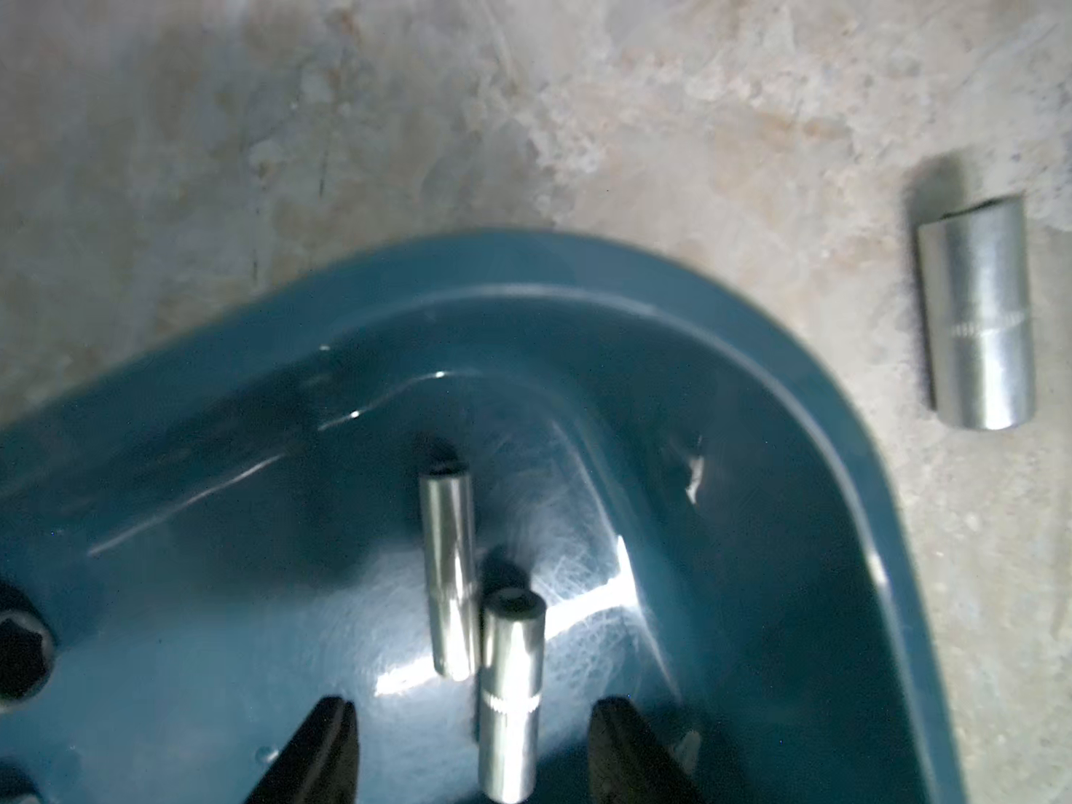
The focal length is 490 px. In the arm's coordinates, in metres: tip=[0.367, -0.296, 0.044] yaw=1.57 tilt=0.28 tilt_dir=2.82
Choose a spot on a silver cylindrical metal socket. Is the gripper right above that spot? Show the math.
Silver cylindrical metal socket: pixel (513, 608)
Going straight down, the gripper lands at: (465, 640)
Error right in the picture ≈ 0.012 m
Error up in the picture ≈ 0.008 m
Picture right, in the arm's axes = (cos(yaw), sin(yaw)) = (cos(1.57), sin(1.57)) = (0.001, 1.000)
Picture up, in the arm's axes = (-sin(yaw), cos(yaw)) = (-1.000, 0.001)
Move = error right × picture right + error up × picture up = 0.012 × (0.001, 1.000) + 0.008 × (-1.000, 0.001) = (-0.008, 0.012) m
Goal = tip + move = (0.367, -0.296) + (-0.008, 0.012) = (0.359, -0.284) m
Length of the move = √((-0.008)² + 0.012²) = 0.014 m
Lined up (within 0.02 m)? 0.014 < 0.02, so yes
